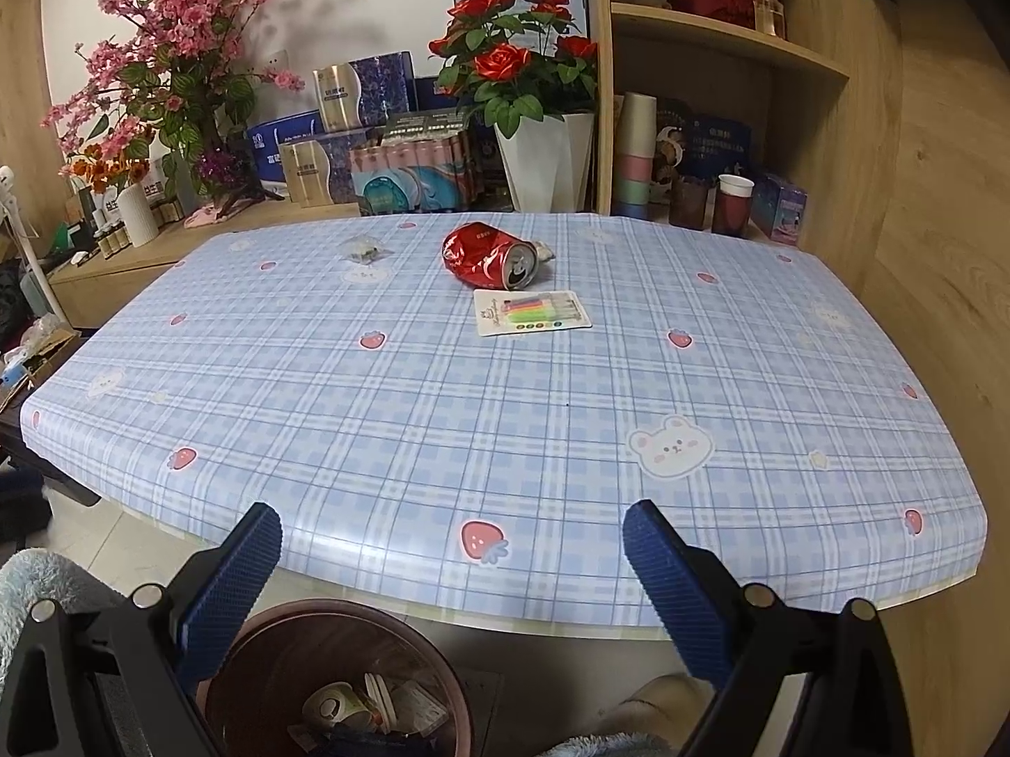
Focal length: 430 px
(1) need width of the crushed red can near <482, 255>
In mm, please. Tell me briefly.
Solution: Side to side, the width of the crushed red can near <482, 255> is about 107 millimeters.
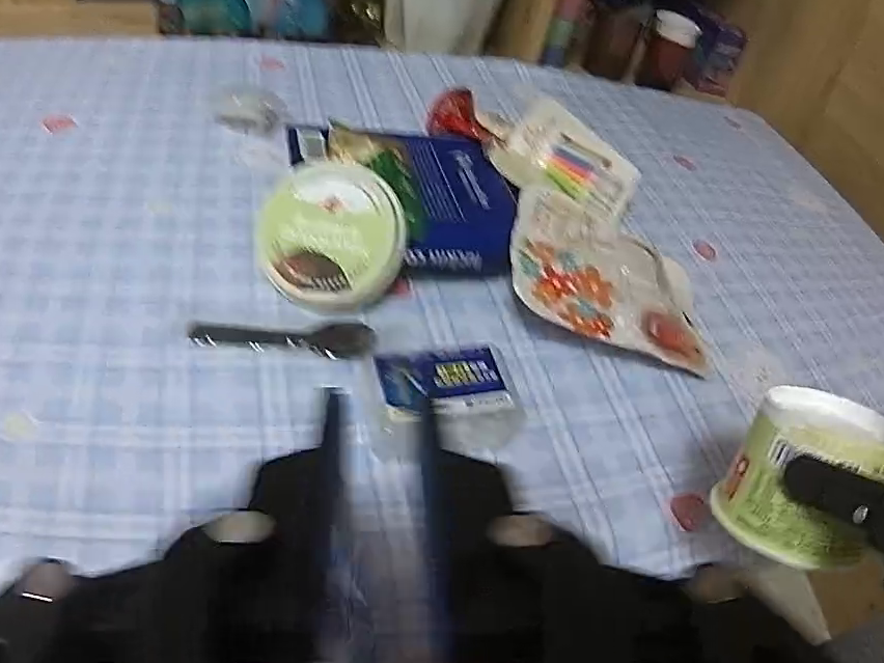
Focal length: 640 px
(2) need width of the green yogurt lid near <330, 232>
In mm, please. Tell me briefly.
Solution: Side to side, the width of the green yogurt lid near <330, 232> is about 86 millimeters.
